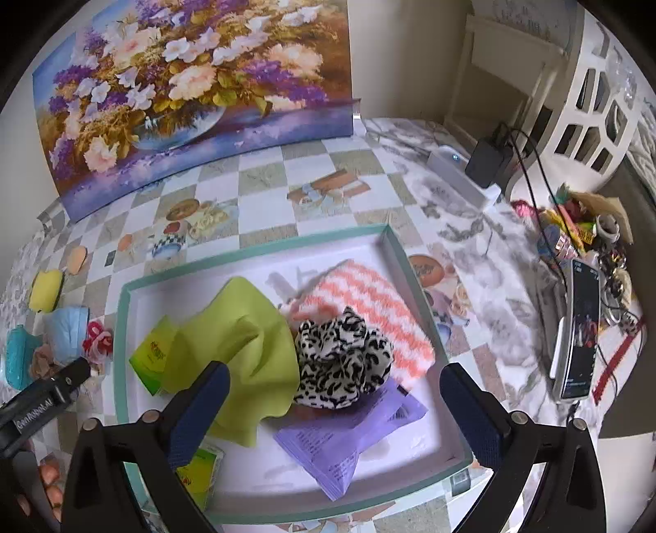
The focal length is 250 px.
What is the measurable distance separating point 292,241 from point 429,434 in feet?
0.69

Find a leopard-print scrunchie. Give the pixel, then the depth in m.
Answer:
(345, 361), 0.151 m

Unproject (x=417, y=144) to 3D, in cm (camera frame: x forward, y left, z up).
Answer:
(36.1, -14.5, 24.5)

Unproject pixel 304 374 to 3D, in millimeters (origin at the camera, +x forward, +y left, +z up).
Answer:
(158, 18, -56)

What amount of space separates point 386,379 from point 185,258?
24.6 centimetres

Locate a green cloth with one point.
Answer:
[246, 328]

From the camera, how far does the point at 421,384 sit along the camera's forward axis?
195mm

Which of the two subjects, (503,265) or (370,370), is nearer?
(370,370)

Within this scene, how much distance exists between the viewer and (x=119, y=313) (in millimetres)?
188

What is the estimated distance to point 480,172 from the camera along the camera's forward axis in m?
0.27

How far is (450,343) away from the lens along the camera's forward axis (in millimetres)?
213

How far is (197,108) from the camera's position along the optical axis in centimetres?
26.4

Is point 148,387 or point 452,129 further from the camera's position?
point 452,129

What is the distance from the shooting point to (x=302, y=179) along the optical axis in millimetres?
305

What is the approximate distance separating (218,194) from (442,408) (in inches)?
13.96

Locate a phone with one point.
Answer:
[578, 332]

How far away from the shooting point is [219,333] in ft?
0.67

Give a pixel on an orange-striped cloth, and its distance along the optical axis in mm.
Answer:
[369, 295], 212 mm

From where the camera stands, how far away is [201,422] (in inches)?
2.91

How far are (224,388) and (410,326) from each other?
5.69 inches

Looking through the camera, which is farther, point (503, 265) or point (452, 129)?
point (452, 129)
